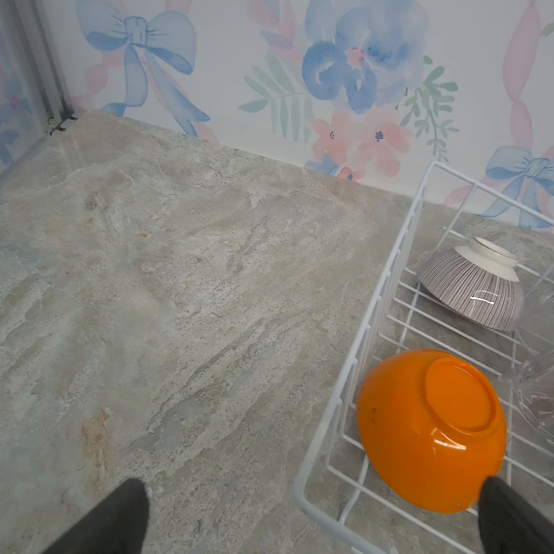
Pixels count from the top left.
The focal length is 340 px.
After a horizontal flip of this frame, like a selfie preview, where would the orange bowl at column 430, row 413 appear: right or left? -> left
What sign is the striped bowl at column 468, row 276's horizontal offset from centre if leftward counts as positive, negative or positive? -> negative
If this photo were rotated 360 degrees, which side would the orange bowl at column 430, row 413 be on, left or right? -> right
